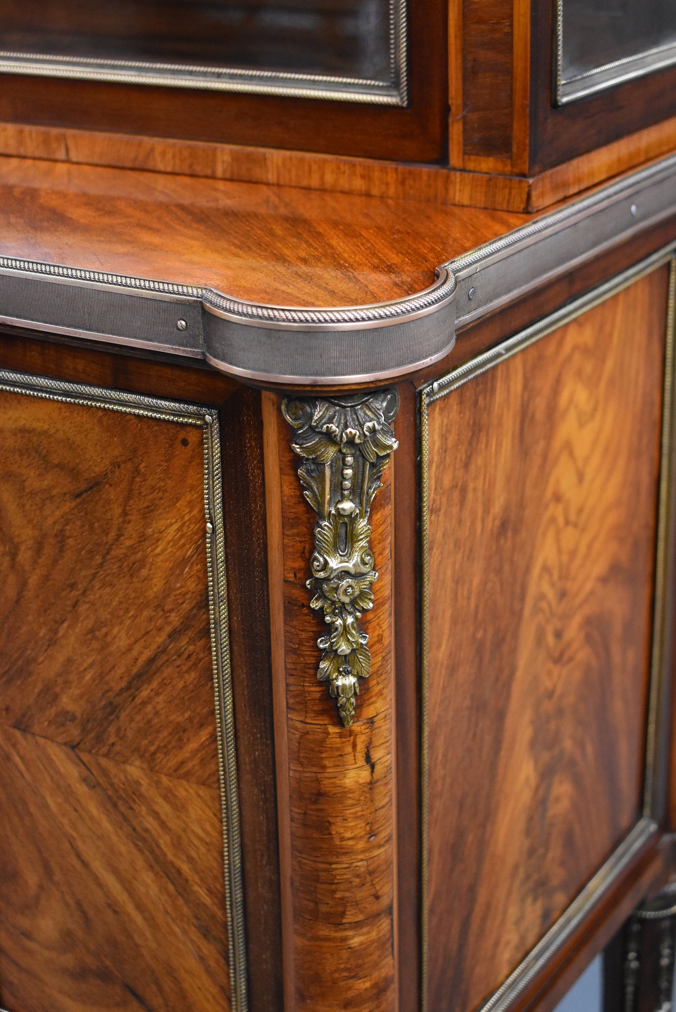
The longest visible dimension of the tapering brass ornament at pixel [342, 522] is 14 cm.
